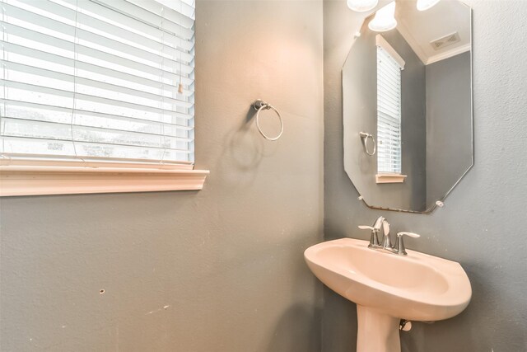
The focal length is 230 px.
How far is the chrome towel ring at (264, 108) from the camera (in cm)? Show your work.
Opposite edges: (262, 100), (271, 141)
Physical span: about 17.1 cm
Span in the image = sqrt((271 - 262)^2 + (141 - 100)^2) = 42 px
Distance = focal length * physical span / span in the image = 230 * 17.1 / 42 = 93.6 cm
